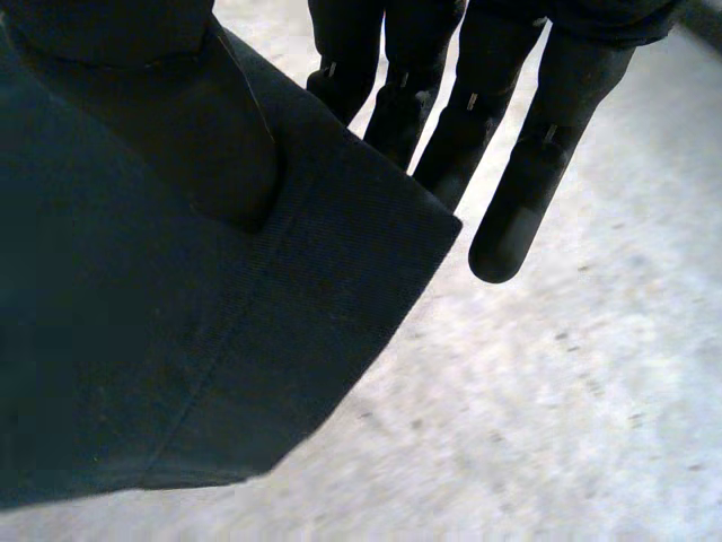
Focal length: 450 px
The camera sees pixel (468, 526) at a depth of 0.501 meters.
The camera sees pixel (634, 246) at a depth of 0.738 meters.
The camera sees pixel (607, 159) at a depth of 0.813 meters.
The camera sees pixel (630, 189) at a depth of 0.797 meters.
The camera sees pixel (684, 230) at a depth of 0.781 meters.
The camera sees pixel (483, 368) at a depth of 0.585 meters.
